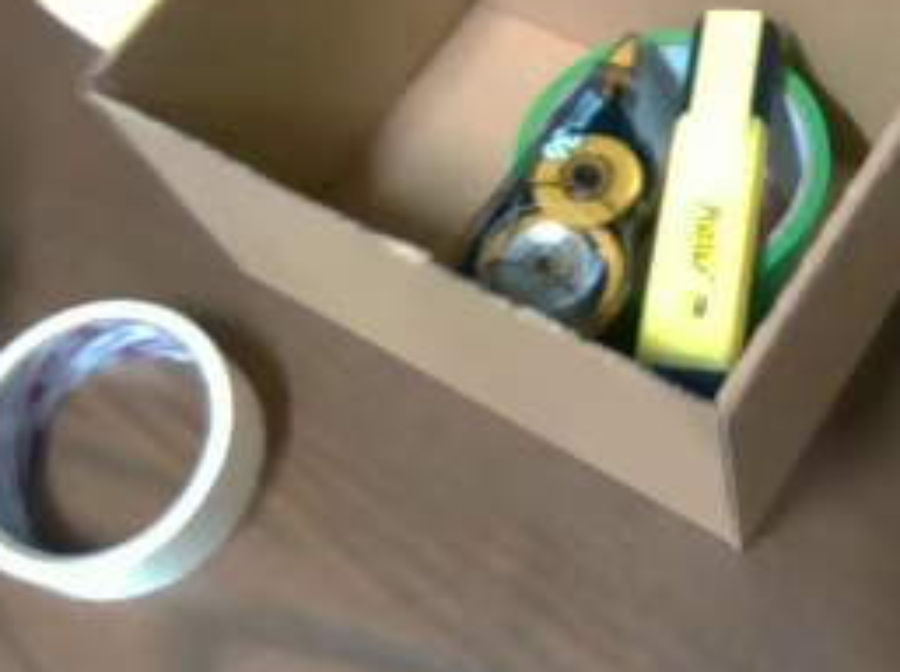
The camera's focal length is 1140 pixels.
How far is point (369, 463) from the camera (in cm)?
34.8
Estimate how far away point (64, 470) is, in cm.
36.2
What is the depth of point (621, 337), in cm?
29.9
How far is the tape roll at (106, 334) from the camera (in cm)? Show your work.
Physical size ≈ 9.1 cm
Edge pixels: (0, 353), (205, 558)
Apparent size = sqrt((205 - 0)^2 + (558 - 353)^2) = 290 px
Depth = focal length * physical size / apparent size = 1140 * 9.1 / 290 = 35.8 cm
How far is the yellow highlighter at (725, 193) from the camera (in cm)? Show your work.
Physical size ≈ 2.4 cm
Edge pixels: (668, 185), (762, 199)
Apparent size = sqrt((762 - 668)^2 + (199 - 185)^2) = 95 px
Depth = focal length * physical size / apparent size = 1140 * 2.4 / 95 = 28.8 cm
